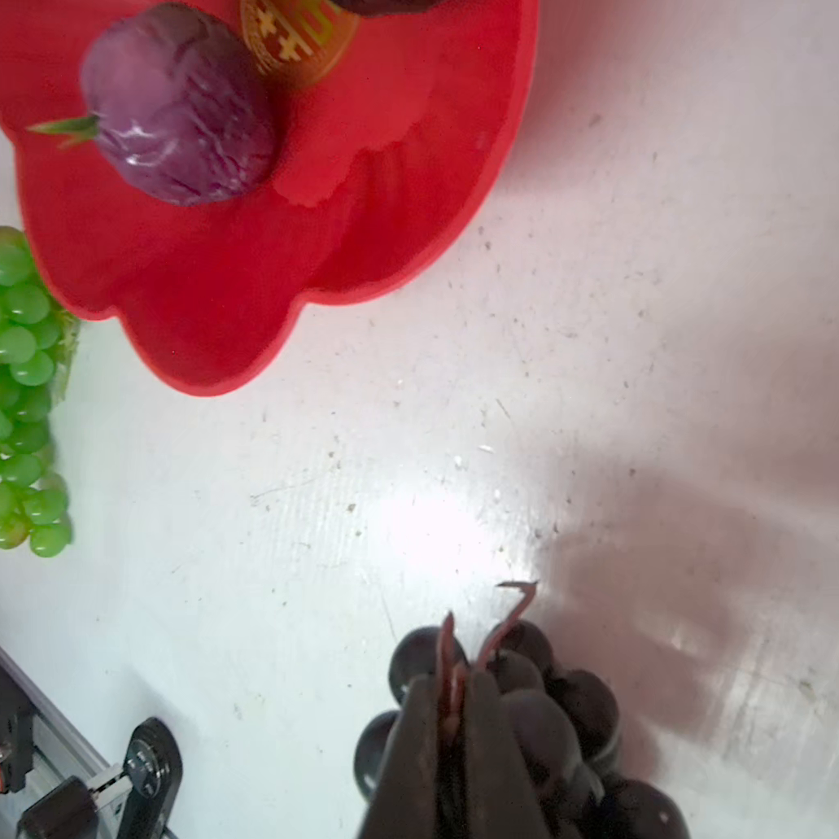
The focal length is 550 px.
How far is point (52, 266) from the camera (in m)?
0.209
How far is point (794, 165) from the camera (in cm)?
12.6
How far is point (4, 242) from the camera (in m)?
0.268
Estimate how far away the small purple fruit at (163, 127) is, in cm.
16.9
